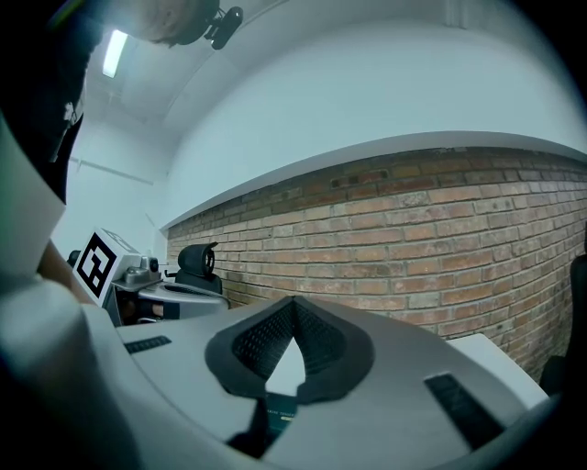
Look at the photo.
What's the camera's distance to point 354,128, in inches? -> ~14.8 in
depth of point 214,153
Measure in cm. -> ~79.5 cm
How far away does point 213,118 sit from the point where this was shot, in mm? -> ~964 mm
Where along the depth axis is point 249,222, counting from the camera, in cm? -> ~73.9 cm
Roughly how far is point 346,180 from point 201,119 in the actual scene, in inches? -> ~72.4 in
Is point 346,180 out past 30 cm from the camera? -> yes
